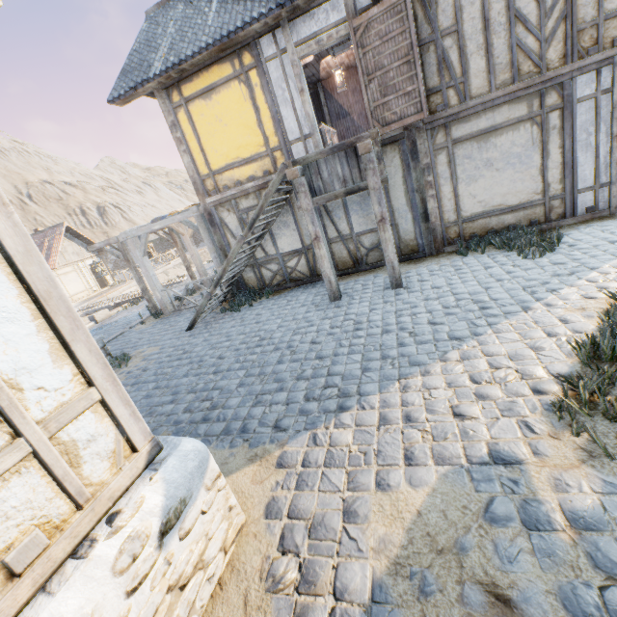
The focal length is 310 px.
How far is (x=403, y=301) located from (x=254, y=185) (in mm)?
5065

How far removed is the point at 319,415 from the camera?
144 inches

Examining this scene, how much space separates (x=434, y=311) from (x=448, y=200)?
3.67 m

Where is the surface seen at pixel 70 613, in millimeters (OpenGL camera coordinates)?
(-1163, -1493, -1510)

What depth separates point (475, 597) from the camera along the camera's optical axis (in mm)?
1805

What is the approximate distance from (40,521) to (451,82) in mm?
8763

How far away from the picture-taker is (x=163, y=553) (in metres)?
1.96

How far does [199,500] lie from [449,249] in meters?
7.58

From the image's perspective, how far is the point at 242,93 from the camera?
7.44 m

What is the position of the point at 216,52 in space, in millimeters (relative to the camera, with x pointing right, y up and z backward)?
(-2075, 5769, -6953)

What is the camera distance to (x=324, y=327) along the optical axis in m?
5.92

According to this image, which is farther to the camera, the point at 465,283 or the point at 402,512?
the point at 465,283

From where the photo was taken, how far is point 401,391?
3604mm

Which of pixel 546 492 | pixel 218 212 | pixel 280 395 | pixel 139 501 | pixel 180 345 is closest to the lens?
pixel 139 501

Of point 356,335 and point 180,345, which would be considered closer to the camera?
point 356,335

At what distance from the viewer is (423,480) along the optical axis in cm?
254

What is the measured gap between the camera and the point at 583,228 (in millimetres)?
6457

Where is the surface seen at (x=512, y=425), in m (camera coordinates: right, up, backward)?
(1.82, -1.05, -2.76)

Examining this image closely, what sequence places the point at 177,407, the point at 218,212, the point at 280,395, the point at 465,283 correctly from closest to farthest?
the point at 280,395 → the point at 177,407 → the point at 465,283 → the point at 218,212

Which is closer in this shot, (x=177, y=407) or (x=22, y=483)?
(x=22, y=483)

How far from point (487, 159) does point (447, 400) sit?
6130mm

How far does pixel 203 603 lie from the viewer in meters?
2.18

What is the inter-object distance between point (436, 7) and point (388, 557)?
8.78 metres
